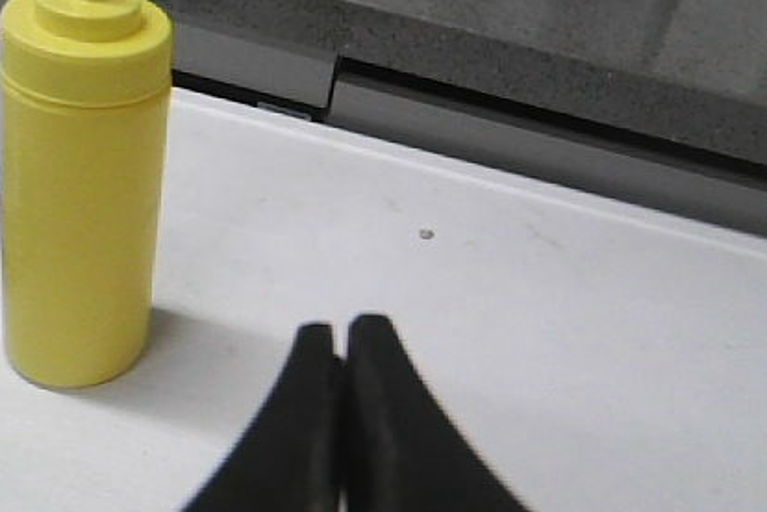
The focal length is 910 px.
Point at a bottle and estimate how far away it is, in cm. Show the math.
Location: (82, 39)
Opposite edges: (0, 99), (167, 99)
Apparent size = 167 - 0 = 167 px
Physical size ≈ 5.8 cm
Distance = focal length × physical size / apparent size = 910 × 5.8 / 167 = 31.6 cm
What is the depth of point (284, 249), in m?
0.501
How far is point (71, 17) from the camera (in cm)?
31.5
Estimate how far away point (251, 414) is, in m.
0.400
